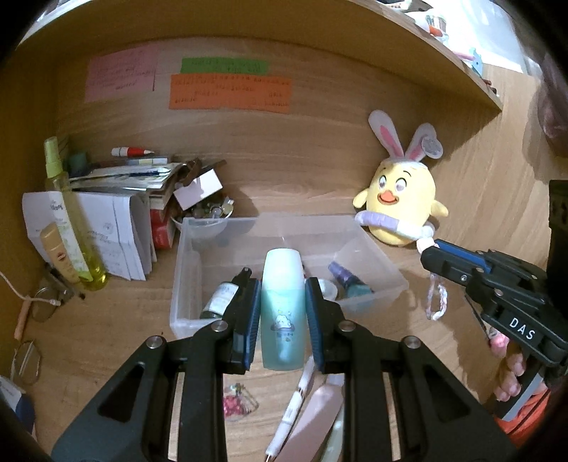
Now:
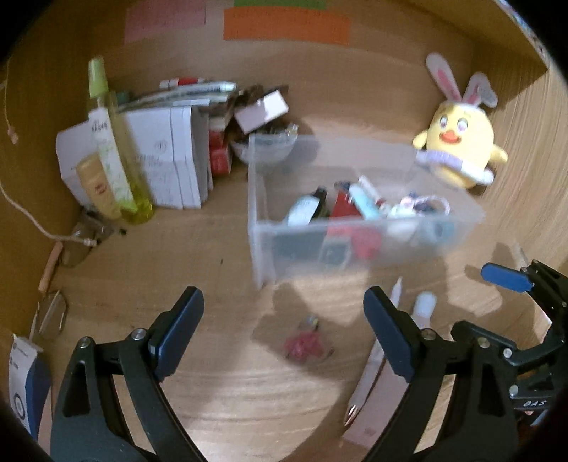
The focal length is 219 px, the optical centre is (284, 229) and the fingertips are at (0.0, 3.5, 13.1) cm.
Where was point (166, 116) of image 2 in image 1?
[109, 202]
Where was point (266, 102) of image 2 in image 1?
[202, 180]
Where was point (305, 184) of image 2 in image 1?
[240, 255]
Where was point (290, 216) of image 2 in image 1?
[211, 303]
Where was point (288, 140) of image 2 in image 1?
[222, 219]
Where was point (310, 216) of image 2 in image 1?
[228, 302]
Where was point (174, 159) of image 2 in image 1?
[119, 241]
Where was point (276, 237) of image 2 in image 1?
[192, 329]
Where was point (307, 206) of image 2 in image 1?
[227, 292]
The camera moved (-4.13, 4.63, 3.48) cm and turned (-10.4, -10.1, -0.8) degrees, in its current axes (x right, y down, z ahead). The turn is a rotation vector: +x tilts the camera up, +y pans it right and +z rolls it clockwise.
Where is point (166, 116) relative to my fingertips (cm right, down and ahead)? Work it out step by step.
In image 1: (109, 202)
Lens distortion: too large to triangulate
Estimated depth ~ 18.1 cm
Right of the camera ~ -12.2 cm
Down from the camera ~ -11.8 cm
From the fingertips = (right, down, depth) - fingertips = (-12.2, -11.8, 18.1) - (0.0, 3.5, 13.1) = (-12.2, -15.3, 5.0) cm
Between the fingers? no
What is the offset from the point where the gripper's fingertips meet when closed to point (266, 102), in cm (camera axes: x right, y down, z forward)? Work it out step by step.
In image 1: (202, 180)
Lens distortion: too large to triangulate
Estimated depth ~ 26.8 cm
Right of the camera ~ -2.5 cm
Down from the camera ~ -17.9 cm
From the fingertips = (right, down, depth) - fingertips = (-2.5, -17.9, 26.8) - (0.0, 3.5, 13.1) = (-2.5, -21.4, 13.7) cm
Between the fingers? no
